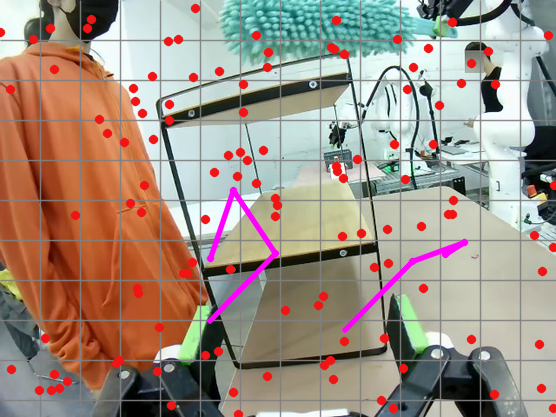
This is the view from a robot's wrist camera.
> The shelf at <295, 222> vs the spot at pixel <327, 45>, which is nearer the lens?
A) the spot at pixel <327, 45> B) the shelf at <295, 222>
A
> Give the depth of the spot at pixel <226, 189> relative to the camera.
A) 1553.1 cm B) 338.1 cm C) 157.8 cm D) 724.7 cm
B
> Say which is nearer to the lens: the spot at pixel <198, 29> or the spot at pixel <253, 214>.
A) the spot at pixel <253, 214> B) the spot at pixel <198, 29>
A
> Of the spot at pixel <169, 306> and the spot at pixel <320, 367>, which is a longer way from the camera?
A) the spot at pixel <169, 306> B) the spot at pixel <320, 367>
A
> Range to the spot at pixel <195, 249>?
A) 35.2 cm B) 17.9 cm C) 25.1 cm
A
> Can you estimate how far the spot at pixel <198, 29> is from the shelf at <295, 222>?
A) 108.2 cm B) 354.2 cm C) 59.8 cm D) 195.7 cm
B
